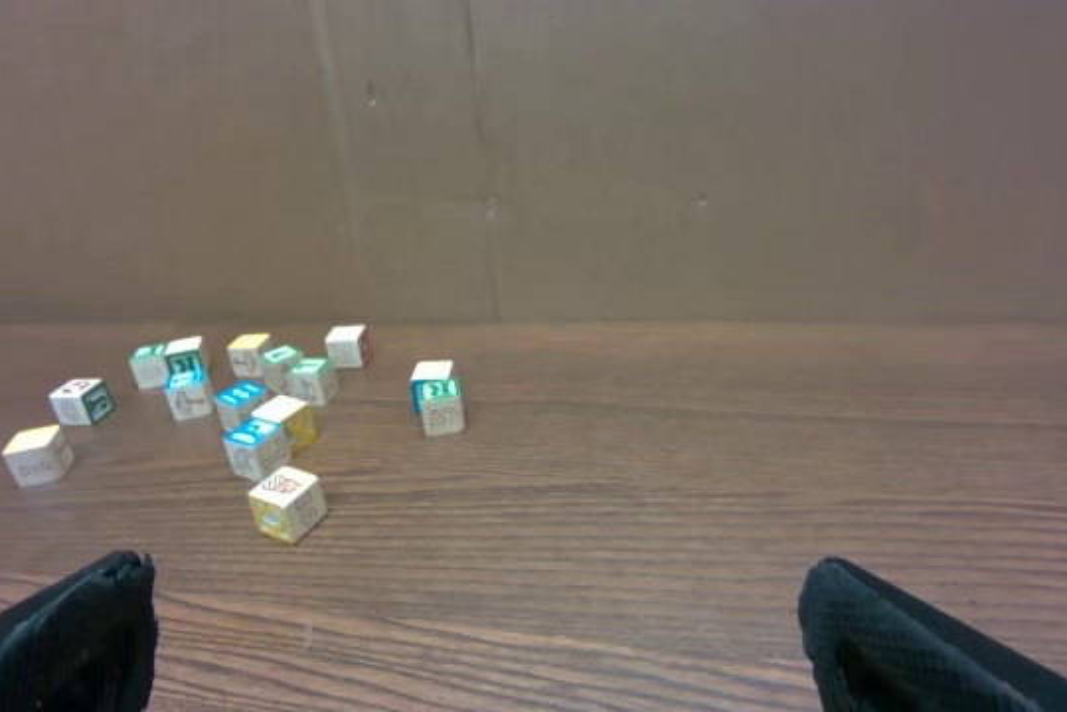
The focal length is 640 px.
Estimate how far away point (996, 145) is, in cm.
49.3
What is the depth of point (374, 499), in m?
0.41
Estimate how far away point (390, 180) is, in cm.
61.8
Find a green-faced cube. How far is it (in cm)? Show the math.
Location: (82, 402)
Edges: (72, 380), (91, 423)
Apparent size = √((91 − 72)² + (423 − 380)²) = 47 px
True size ≈ 4.0 cm
Distance = focal length × true size ÷ apparent size = 640 × 4.0 ÷ 47 = 54.5 cm
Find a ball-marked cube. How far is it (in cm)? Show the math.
Location: (289, 501)
Edges: (259, 527), (316, 481)
Apparent size = √((316 − 259)² + (527 − 481)²) = 73 px
True size ≈ 4.3 cm
Distance = focal length × true size ÷ apparent size = 640 × 4.3 ÷ 73 = 37.7 cm
